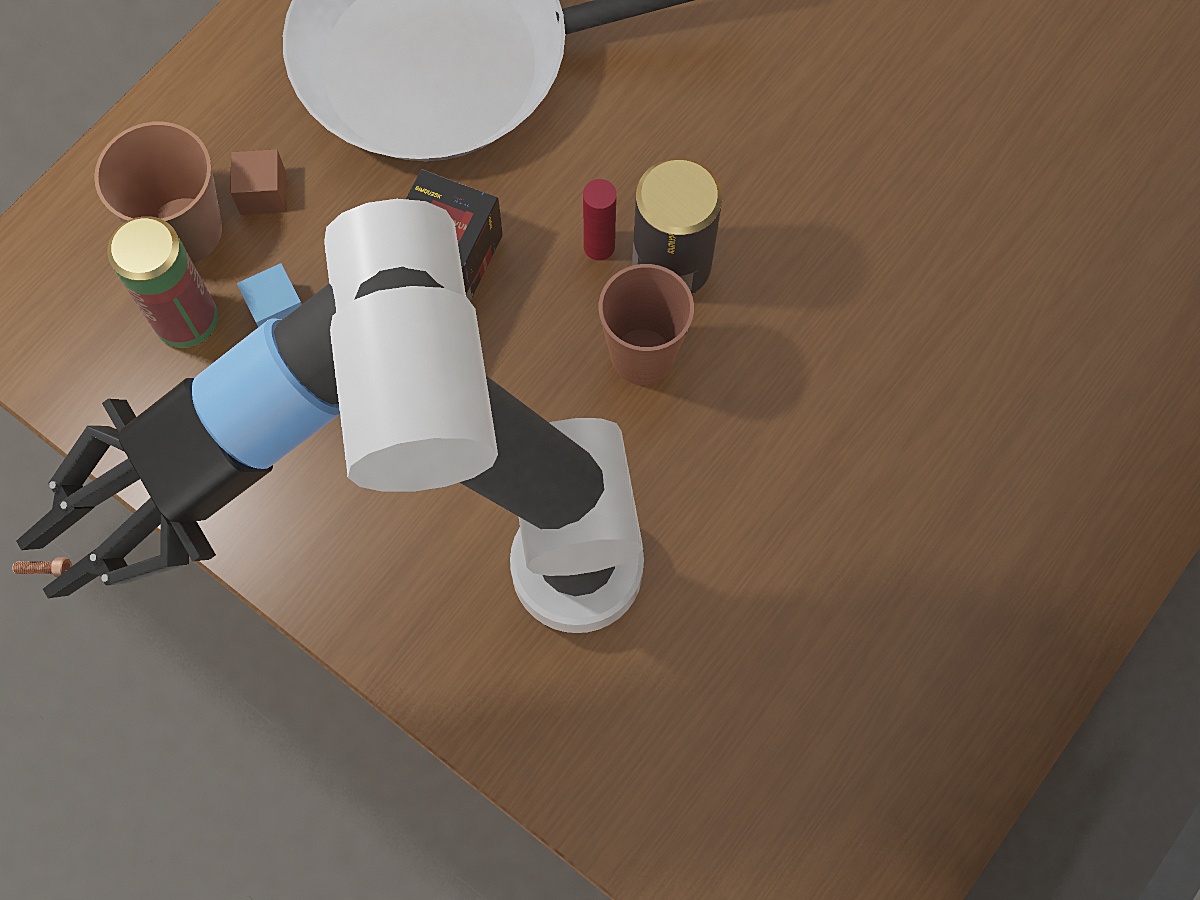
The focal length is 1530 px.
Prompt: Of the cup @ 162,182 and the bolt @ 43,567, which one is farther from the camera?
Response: Seen from the camera, of the bolt @ 43,567 and the cup @ 162,182 the further one is the cup.

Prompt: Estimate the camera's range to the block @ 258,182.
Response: Along the camera's viewing axis, the block @ 258,182 is 126 centimeters out.

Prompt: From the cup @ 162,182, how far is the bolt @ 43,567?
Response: The actual distance between the cup @ 162,182 and the bolt @ 43,567 is close to 43 centimeters.

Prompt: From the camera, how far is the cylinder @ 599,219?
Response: Judging by eye, the cylinder @ 599,219 is 121 centimeters from the camera.

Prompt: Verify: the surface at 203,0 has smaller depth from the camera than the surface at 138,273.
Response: no

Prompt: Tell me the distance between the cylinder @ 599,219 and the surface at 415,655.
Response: Taking depth into account, the cylinder @ 599,219 and the surface at 415,655 are 37 centimeters apart.

